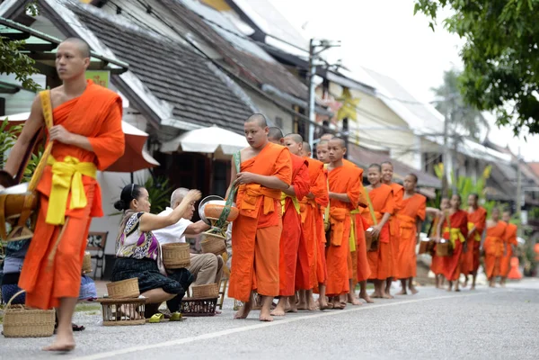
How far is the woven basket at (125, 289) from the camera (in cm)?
888.3
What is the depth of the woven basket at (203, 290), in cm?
1027.3
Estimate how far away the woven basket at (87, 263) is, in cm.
903.9
